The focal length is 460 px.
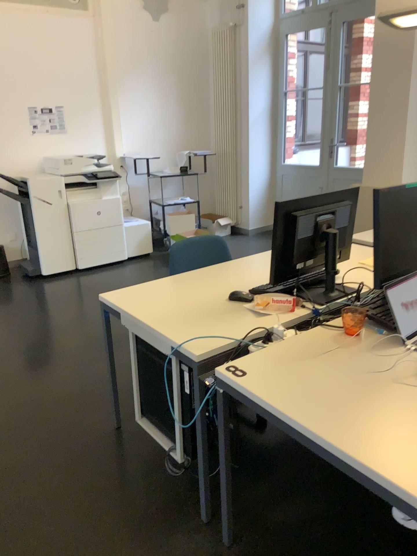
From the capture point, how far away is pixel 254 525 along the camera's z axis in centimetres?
178

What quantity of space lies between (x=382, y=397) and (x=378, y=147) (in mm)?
2695

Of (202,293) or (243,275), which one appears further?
(243,275)

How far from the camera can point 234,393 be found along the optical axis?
4.64 feet

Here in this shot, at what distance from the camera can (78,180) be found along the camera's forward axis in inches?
190

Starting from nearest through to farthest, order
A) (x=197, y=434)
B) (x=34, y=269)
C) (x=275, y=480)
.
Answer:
1. (x=197, y=434)
2. (x=275, y=480)
3. (x=34, y=269)

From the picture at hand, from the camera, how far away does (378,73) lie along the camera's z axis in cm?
331

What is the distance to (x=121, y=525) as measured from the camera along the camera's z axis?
1.80 meters

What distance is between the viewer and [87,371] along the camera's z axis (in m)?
2.91

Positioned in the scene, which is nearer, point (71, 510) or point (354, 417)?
point (354, 417)

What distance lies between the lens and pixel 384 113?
340 centimetres

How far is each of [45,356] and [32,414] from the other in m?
0.69

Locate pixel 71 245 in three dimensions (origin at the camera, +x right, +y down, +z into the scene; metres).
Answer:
(-1.43, -0.28, 4.86)

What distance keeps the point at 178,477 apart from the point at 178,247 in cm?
120

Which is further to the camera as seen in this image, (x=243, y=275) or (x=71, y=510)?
(x=243, y=275)

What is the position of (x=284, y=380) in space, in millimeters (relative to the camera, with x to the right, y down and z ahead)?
(234, 329, 1406)

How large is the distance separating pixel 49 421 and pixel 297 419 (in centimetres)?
166

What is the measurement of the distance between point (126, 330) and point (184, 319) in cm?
29

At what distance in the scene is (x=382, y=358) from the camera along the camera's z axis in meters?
1.50

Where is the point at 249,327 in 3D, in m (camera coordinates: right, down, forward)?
(0.16, 0.22, 1.77)

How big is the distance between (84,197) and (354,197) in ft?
11.2

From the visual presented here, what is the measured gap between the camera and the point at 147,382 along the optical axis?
6.63 ft

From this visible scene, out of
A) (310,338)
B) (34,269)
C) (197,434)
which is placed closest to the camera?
(310,338)
